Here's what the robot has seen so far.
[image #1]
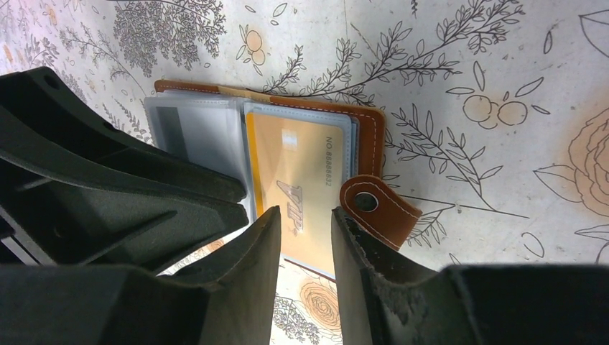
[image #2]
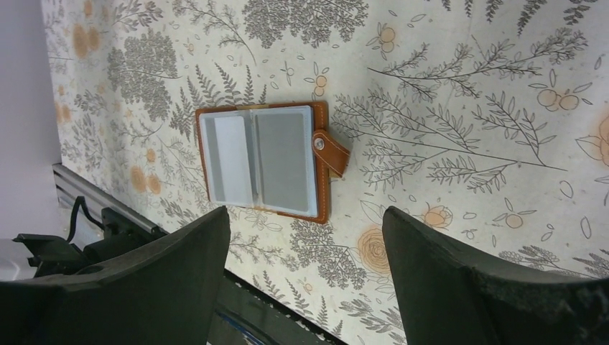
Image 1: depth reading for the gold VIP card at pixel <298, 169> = 15.4 cm
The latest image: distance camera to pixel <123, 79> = 40.7 cm
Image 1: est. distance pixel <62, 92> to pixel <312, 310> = 19.4 cm
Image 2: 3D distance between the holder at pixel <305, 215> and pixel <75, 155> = 49.4 cm
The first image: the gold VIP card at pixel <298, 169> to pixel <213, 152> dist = 5.9 cm
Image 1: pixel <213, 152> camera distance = 18.2 cm
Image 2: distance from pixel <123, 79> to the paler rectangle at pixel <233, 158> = 22.8 cm
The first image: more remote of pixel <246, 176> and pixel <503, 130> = pixel <246, 176>
